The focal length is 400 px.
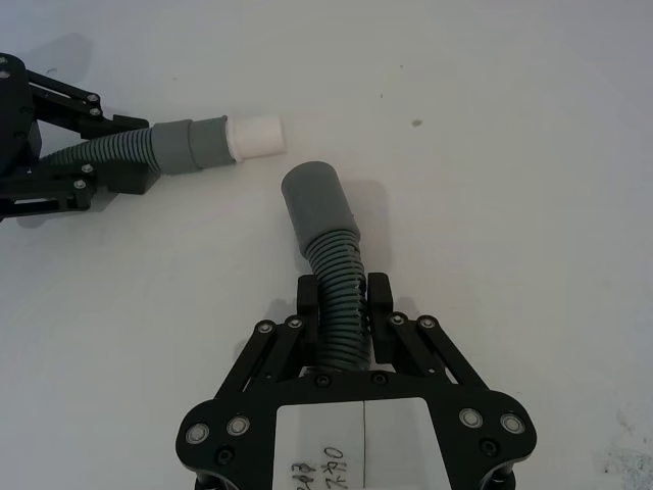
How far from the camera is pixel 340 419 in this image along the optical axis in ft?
0.342

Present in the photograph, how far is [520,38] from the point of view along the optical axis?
0.217 m

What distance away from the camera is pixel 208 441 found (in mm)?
101

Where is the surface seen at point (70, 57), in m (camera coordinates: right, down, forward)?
(-0.160, -0.116, 0.246)

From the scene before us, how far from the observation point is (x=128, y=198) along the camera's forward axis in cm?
19.6

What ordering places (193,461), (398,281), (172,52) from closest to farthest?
1. (193,461)
2. (398,281)
3. (172,52)

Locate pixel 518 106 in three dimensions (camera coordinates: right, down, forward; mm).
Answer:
(95, -69, 198)

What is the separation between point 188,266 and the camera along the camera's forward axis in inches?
7.00

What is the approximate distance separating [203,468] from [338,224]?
0.333 feet

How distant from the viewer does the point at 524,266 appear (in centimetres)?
16.3

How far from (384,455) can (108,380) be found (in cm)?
12.1

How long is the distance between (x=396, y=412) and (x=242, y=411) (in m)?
0.041

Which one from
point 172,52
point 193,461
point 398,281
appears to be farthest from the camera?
point 172,52

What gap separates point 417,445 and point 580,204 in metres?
0.134

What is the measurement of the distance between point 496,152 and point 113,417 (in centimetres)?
19.9

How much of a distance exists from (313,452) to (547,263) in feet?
0.401

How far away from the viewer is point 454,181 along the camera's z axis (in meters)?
0.183

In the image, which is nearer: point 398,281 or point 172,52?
point 398,281

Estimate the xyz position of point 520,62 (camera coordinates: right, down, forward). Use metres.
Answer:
(0.102, -0.096, 0.210)

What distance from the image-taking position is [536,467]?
134 millimetres

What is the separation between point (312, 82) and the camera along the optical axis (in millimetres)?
217

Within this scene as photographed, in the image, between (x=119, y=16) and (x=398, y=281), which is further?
(x=119, y=16)

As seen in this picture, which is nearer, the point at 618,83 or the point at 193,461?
the point at 193,461
